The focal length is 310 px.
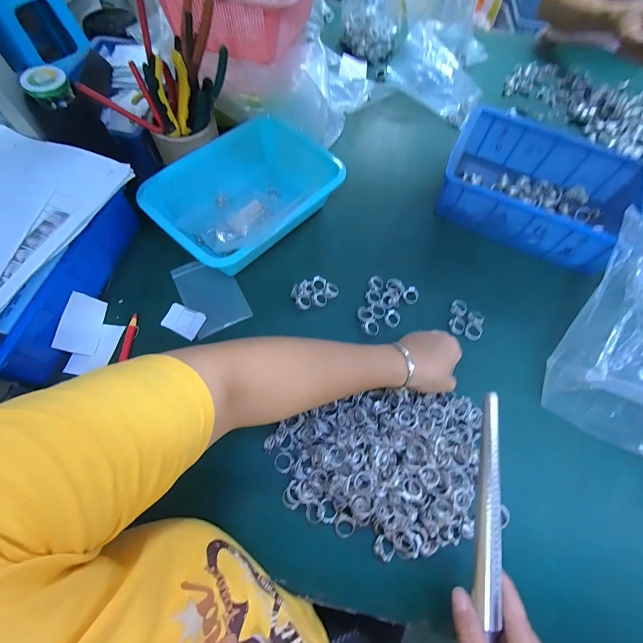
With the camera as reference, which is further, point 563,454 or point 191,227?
point 191,227

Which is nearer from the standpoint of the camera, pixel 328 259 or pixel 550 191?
pixel 328 259

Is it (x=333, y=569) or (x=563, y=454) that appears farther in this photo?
(x=563, y=454)

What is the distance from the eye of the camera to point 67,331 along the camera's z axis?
1.270 feet

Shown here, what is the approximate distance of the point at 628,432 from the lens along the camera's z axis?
0.397 metres

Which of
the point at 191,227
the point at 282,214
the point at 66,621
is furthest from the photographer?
the point at 282,214

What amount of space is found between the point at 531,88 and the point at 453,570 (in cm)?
93.1

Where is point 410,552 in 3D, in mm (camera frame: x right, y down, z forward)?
(92, 240, 327)

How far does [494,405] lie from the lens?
0.278 m

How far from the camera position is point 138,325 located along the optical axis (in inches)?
16.91

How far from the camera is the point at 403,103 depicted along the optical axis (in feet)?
2.198

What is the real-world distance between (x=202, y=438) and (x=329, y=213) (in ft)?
1.407

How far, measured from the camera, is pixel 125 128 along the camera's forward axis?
540 mm

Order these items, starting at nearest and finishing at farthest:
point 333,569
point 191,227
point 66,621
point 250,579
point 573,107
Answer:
point 66,621 < point 250,579 < point 333,569 < point 191,227 < point 573,107

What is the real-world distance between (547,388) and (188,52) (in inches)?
26.11

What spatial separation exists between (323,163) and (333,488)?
1.565ft

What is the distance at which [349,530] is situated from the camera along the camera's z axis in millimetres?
339

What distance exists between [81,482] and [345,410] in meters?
0.276

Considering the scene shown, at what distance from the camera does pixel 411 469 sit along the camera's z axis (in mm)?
345

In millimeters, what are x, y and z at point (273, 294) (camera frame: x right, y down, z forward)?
(-69, -39, 457)

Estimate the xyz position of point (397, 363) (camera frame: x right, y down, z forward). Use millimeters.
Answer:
(79, 44, 326)

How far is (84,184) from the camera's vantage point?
0.384 metres

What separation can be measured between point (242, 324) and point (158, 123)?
0.329 meters
